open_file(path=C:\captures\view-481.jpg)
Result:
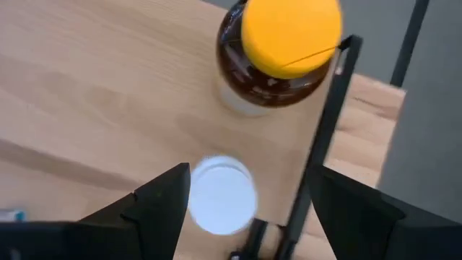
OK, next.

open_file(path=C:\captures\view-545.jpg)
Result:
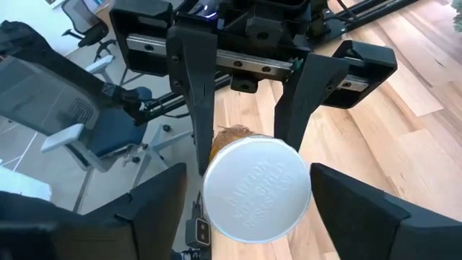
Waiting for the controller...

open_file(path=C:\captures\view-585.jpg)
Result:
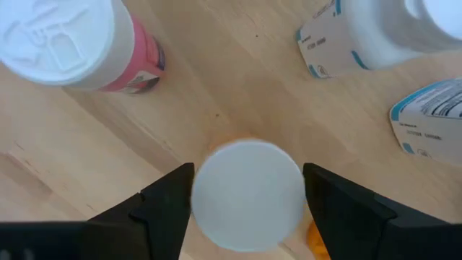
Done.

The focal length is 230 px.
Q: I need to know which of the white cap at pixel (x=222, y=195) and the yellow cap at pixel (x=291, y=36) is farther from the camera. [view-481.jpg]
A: the white cap
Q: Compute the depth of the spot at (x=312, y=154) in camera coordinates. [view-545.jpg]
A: 18.4in
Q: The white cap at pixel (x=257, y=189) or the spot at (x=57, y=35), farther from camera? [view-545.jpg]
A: the spot at (x=57, y=35)
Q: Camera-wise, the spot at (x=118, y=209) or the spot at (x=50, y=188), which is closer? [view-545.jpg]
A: the spot at (x=118, y=209)
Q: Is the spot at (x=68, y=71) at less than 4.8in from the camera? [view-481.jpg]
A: nope
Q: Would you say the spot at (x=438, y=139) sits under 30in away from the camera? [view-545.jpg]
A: yep
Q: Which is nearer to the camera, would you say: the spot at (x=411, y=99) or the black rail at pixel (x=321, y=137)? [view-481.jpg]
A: the black rail at pixel (x=321, y=137)
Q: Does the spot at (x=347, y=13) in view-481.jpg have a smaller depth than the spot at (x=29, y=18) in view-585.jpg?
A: nope
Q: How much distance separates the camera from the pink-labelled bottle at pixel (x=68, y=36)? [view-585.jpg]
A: 2.7in
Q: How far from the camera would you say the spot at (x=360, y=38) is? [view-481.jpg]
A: 8.7in
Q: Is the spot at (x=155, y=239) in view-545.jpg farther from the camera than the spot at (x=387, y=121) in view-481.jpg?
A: nope
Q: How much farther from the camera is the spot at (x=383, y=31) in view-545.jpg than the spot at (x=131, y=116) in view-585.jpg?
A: 16.2in
